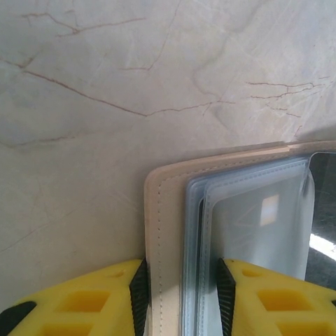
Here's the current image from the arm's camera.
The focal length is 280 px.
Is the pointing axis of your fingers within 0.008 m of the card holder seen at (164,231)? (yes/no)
no
